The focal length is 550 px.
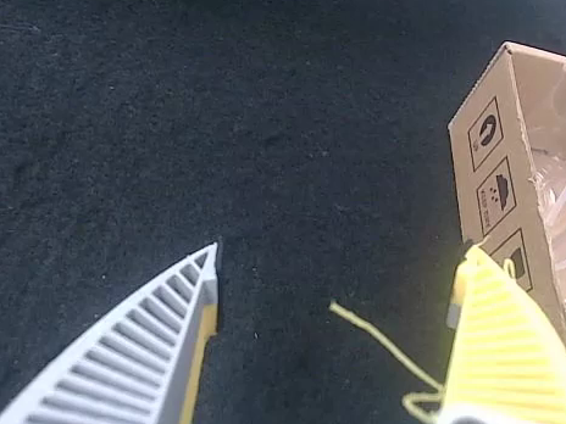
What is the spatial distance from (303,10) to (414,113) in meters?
0.088

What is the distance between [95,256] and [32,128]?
67 mm

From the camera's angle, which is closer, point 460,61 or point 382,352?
point 382,352

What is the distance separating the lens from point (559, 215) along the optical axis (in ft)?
0.824

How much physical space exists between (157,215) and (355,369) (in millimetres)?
91

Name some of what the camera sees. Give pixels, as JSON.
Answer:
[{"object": "cardboard box", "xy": [498, 168]}, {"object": "loose yellow thread", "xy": [390, 346]}]

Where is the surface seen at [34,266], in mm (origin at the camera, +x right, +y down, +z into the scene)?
(-83, 18, 188)

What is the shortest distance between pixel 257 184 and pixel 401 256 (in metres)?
0.064

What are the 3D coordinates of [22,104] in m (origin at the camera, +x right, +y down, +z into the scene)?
(-0.107, -0.045, 0.228)

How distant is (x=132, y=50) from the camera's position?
10.20 inches

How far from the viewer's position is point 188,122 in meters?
0.236

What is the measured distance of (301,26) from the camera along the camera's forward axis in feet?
0.955

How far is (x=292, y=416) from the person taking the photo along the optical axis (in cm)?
17.8

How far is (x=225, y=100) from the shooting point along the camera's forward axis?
0.814 ft

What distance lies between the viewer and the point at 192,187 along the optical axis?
22.2cm

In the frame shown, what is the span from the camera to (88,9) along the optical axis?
10.43 inches

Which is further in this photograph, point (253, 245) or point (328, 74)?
point (328, 74)
